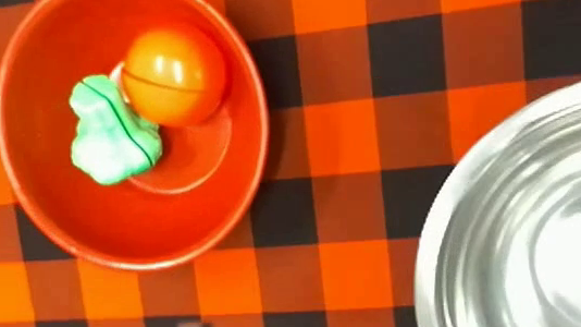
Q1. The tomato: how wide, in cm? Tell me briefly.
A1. Looks like 6.0 centimetres.

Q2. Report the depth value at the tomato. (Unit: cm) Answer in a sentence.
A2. Its depth is about 43.1 centimetres.

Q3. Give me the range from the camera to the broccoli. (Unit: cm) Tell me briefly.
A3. Estimated at 44.5 centimetres.

